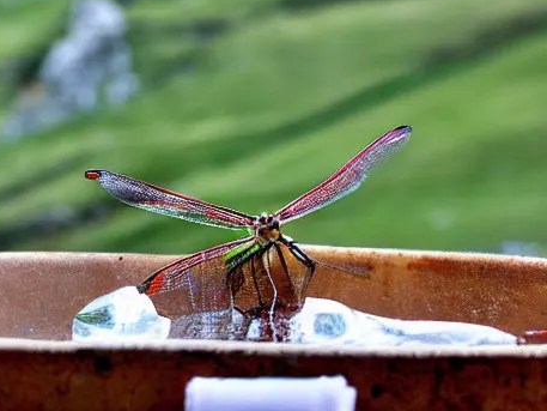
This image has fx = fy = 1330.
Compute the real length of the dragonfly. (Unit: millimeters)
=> 64 mm
